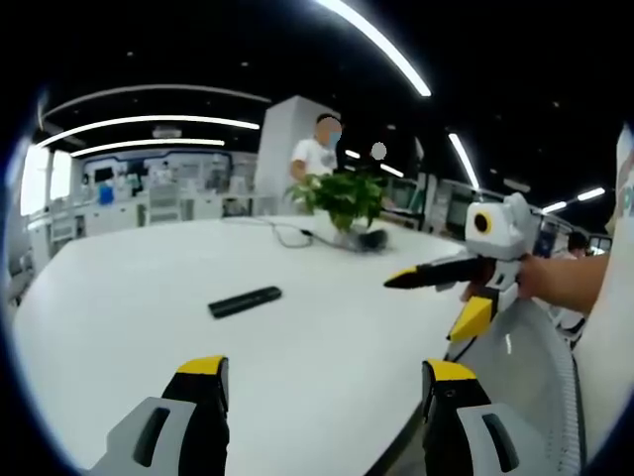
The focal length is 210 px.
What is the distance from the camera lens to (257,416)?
171 mm

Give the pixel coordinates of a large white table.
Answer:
(129,297)

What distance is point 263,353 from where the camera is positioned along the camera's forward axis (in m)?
0.270

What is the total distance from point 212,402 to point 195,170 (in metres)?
4.582

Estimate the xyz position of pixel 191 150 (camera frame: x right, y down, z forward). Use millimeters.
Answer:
(-2824, -2188, 3317)

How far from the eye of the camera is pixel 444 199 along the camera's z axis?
11.857 feet

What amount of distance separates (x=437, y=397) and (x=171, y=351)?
324 millimetres

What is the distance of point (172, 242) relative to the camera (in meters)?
0.623

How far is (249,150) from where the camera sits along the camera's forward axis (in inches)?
157.21

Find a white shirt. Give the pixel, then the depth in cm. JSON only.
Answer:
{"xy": [315, 159], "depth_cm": 155.1}

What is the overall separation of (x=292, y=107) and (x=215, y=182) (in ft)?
6.888

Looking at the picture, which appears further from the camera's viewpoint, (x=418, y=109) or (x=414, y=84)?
(x=418, y=109)

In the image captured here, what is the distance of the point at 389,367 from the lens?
27.1 cm

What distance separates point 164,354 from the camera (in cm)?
21.0

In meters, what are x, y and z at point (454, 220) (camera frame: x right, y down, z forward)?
(2.513, -0.685, 3.590)

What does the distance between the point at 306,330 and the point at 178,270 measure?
0.379 m

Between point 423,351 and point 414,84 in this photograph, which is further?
point 414,84

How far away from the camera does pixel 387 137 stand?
10.762 ft

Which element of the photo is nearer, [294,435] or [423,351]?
[294,435]
